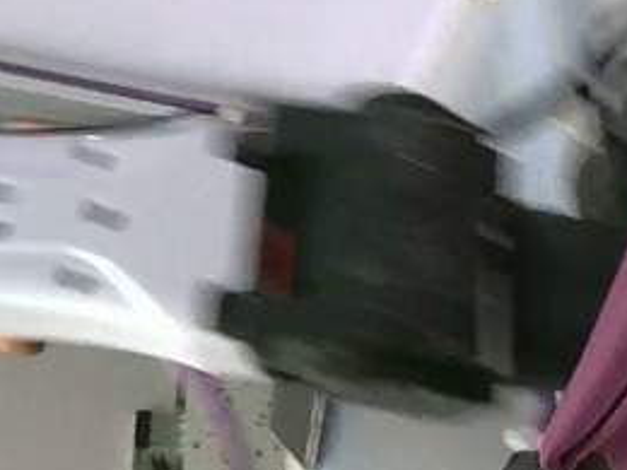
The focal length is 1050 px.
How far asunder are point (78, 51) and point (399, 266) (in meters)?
0.414

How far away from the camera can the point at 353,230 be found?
29.3 cm

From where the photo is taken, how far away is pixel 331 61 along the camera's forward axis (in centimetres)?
66.5

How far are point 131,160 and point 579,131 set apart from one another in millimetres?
214

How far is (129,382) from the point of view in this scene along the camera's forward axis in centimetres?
227.8

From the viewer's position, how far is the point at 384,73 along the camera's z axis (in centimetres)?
67.2

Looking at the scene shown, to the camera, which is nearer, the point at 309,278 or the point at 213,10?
the point at 309,278

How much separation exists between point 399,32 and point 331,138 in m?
0.358

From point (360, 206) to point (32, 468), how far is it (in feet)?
6.347

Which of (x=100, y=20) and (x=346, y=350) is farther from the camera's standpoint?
(x=100, y=20)

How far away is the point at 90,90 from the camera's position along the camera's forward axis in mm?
670

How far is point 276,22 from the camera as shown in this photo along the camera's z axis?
642 mm

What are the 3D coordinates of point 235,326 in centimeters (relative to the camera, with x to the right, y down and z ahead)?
(-1.9, 2.4, 28.4)

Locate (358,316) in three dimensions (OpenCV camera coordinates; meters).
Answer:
(0.012, 0.022, 0.284)

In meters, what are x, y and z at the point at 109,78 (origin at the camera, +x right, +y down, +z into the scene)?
(-0.114, -0.090, 0.673)

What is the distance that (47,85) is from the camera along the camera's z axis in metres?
0.663

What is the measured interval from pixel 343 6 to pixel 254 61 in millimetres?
67

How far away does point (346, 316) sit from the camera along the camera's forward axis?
28.4 cm

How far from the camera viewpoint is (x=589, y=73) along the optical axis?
43.5cm
